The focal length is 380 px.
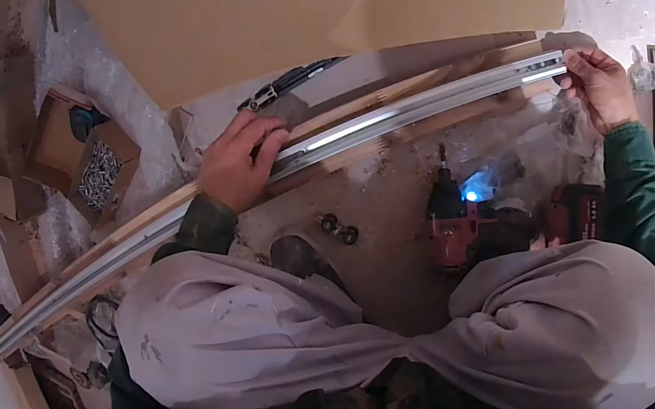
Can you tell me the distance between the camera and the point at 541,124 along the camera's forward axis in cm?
44.4

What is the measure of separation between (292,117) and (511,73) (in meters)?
0.30

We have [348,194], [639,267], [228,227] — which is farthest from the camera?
[348,194]

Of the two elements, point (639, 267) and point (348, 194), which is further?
point (348, 194)

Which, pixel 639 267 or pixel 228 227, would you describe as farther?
pixel 228 227

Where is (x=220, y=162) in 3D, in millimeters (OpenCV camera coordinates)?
(-124, -49, 424)

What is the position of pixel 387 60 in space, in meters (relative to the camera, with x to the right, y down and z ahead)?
(0.073, -0.197, 0.491)

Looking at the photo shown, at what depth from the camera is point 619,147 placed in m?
0.34

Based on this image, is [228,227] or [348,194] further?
[348,194]

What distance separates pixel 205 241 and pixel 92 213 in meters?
0.40

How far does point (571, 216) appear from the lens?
1.416 ft

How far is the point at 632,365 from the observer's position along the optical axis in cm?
15.0

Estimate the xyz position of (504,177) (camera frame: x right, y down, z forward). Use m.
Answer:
(0.247, -0.041, 0.498)

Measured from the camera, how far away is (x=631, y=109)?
330 mm

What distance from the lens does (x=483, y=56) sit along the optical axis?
41.6cm

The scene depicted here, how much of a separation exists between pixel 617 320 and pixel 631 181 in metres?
0.25

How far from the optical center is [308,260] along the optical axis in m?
0.59

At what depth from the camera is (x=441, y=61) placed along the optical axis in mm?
474

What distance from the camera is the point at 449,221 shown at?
0.49 meters

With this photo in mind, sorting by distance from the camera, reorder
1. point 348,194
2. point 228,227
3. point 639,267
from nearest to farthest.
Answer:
point 639,267 → point 228,227 → point 348,194

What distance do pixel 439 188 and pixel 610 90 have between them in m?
0.27

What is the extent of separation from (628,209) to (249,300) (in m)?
0.39

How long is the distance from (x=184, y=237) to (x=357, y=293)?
0.32 meters
